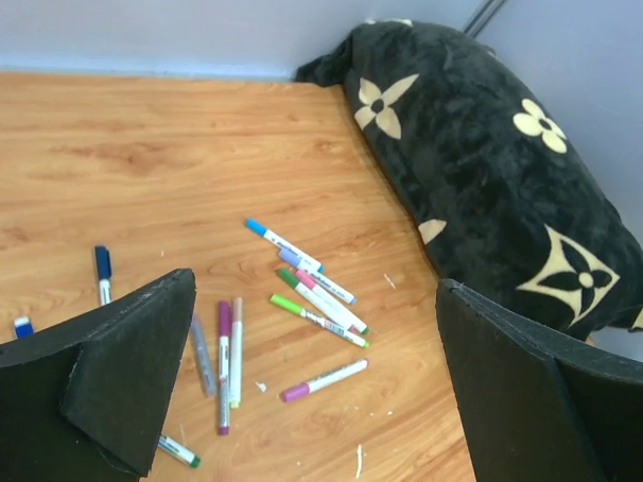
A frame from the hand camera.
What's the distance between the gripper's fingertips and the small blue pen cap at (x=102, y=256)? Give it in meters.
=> Roughly 0.374 m
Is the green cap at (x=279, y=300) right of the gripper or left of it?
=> Left
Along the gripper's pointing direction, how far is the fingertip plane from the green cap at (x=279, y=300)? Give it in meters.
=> Roughly 0.181 m
